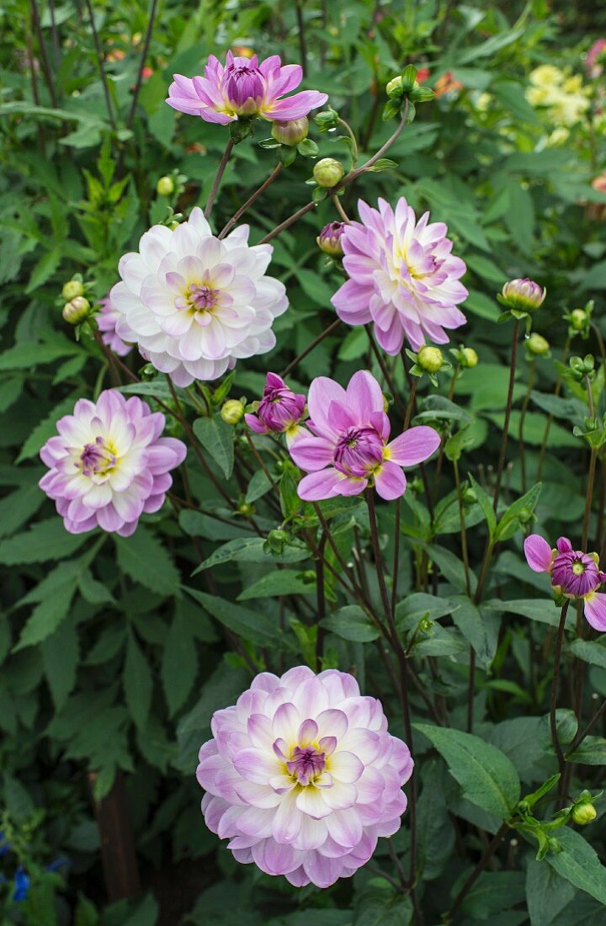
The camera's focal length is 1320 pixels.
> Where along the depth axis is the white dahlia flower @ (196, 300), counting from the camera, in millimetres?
722
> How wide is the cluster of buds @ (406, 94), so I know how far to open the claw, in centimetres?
3
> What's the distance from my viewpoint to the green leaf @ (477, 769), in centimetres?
76
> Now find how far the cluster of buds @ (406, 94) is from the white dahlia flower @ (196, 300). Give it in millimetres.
166
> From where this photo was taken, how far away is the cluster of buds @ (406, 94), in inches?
29
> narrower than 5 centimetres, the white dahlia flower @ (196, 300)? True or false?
False
